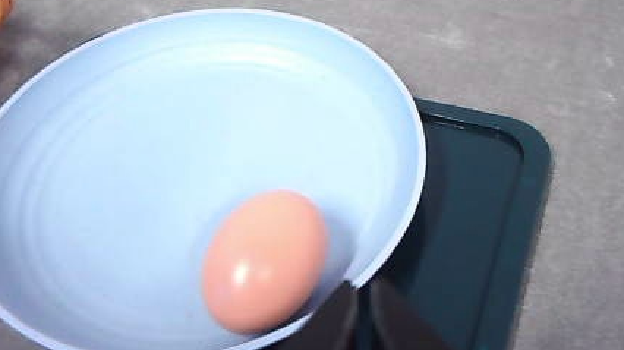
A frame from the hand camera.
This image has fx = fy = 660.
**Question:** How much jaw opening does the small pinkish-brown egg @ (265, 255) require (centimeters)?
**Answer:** 4 cm

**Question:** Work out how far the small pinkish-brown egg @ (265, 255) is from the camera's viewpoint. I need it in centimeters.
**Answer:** 24 cm

